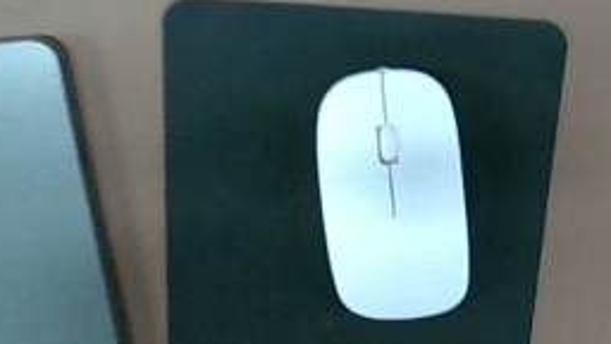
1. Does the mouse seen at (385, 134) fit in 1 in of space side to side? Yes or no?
no
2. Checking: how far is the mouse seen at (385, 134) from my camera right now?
14.4 in
